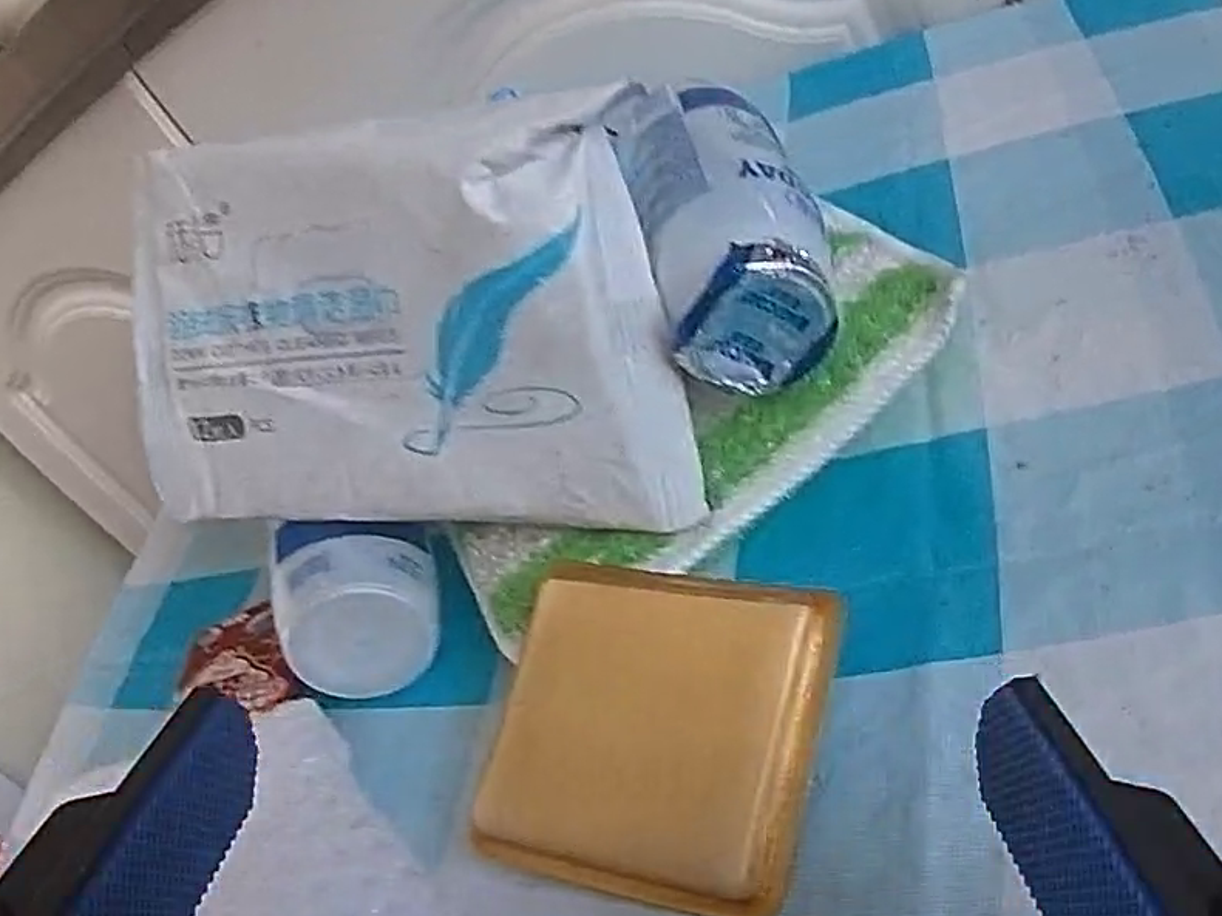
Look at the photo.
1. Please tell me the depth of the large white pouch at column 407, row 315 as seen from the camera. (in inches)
7.6 in.
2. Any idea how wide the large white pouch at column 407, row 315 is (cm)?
8.6 cm.
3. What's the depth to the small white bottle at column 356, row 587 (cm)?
20.5 cm.
